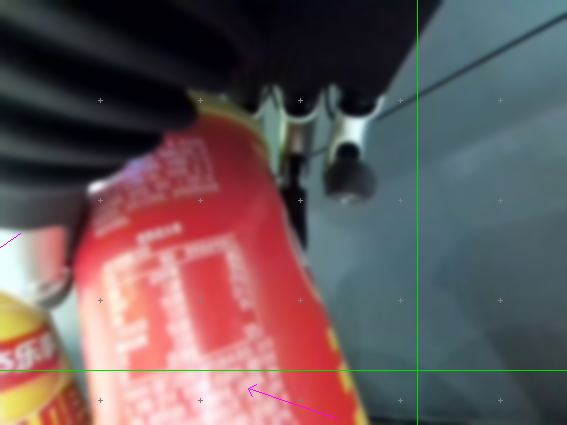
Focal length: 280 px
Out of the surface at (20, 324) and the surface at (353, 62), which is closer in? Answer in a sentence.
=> When the surface at (20, 324) and the surface at (353, 62) are compared by distance to the camera, the closer is the surface at (353, 62).
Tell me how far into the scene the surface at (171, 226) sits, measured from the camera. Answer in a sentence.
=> The depth at the surface at (171, 226) is 0.07 m.
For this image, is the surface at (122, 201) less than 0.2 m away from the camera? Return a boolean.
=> true
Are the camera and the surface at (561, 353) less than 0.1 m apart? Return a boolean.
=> false
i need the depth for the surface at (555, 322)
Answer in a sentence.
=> From the viewpoint of this photo, the surface at (555, 322) is 0.15 m away.
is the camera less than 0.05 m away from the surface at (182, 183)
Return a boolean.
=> false
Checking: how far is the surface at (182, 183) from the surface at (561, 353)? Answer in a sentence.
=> distance from the surface at (182, 183) to the surface at (561, 353) is roughly 0.20 m
